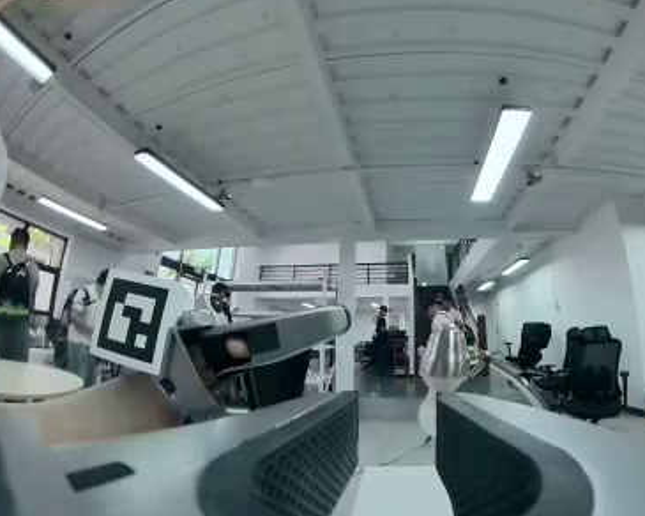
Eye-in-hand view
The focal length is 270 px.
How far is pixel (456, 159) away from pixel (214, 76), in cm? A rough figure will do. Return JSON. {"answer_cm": 237}
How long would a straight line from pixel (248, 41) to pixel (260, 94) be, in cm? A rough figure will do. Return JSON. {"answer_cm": 49}
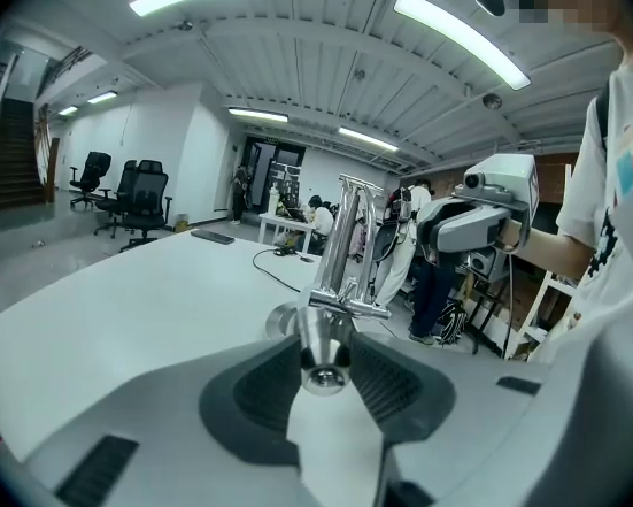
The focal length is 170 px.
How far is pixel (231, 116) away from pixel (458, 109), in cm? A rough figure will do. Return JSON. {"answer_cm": 482}
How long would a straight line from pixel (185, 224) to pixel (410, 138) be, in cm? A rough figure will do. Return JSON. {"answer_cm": 512}
